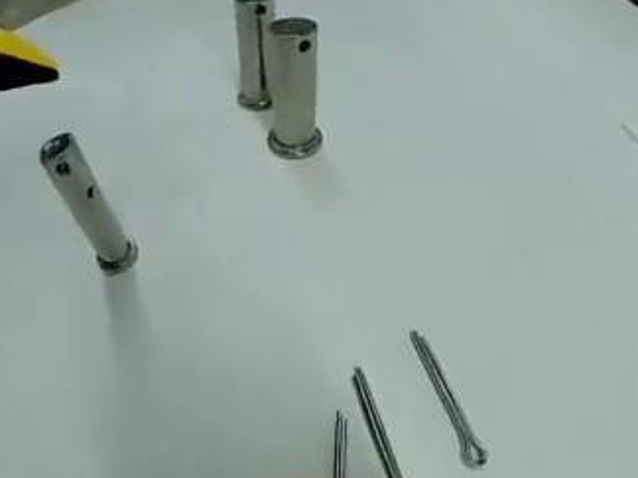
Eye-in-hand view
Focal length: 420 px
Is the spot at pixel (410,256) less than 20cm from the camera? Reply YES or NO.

YES

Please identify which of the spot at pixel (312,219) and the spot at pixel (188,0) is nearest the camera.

The spot at pixel (312,219) is nearer.

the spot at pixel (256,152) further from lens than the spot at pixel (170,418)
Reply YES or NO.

YES

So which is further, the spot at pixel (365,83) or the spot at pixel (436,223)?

The spot at pixel (365,83) is further.

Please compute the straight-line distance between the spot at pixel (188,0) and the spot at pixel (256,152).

24.7cm

